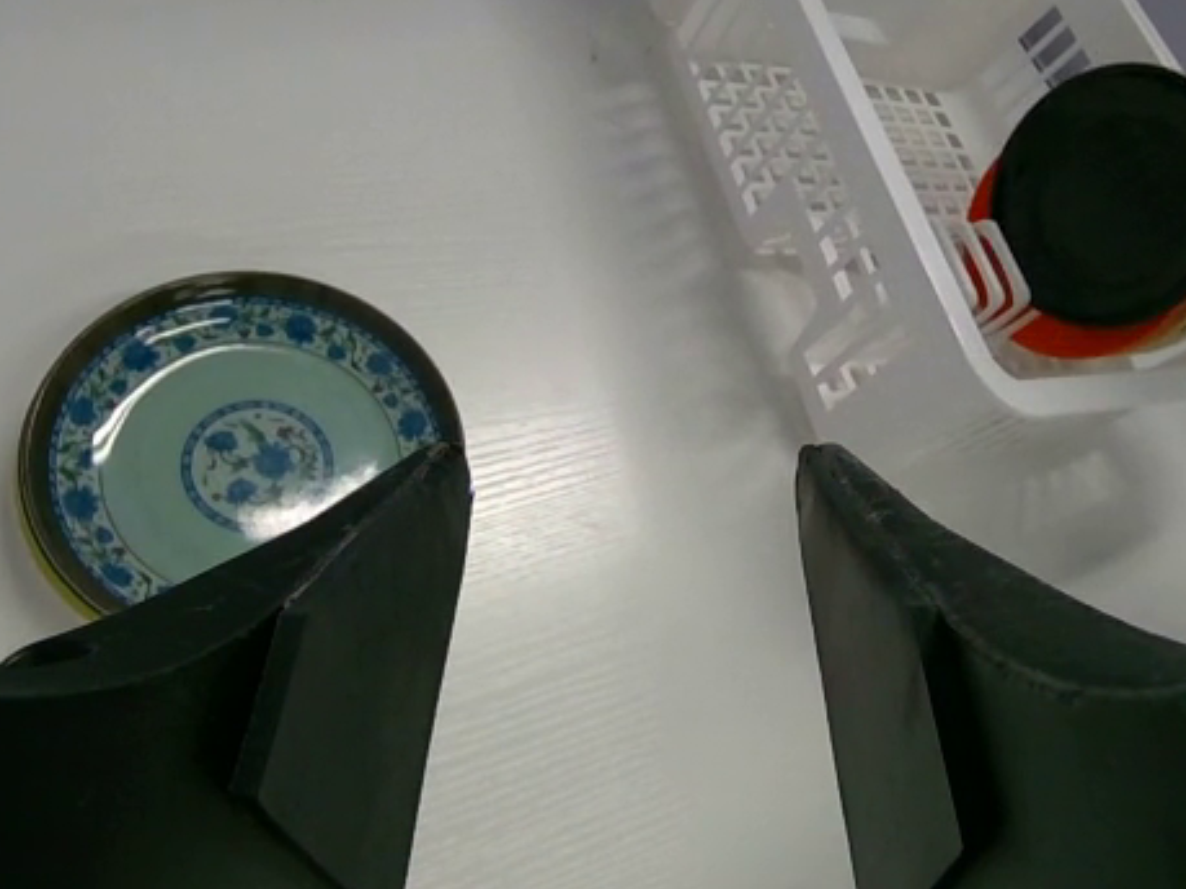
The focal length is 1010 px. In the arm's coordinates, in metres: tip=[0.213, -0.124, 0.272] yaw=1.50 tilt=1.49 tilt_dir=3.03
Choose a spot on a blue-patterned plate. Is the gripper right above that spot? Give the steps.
Blue-patterned plate: at (223, 407)
Where the gripper would land: (316, 782)
Error right in the picture ≈ -0.060 m
Error up in the picture ≈ 0.125 m
Picture right, in the arm's axes = (cos(yaw), sin(yaw)) = (cos(1.50), sin(1.50)) = (0.071, 0.997)
Picture up, in the arm's axes = (-sin(yaw), cos(yaw)) = (-0.997, 0.071)
Move = error right × picture right + error up × picture up = -0.060 × (0.071, 0.997) + 0.125 × (-0.997, 0.071) = (-0.129, -0.051) m
Goal = tip + move = (0.213, -0.124) + (-0.129, -0.051) = (0.084, -0.175) m
Distance to move = √((-0.129)² + (-0.051)²) = 0.139 m
Lined up (within 0.02 m)? 0.139 ≥ 0.02, so no
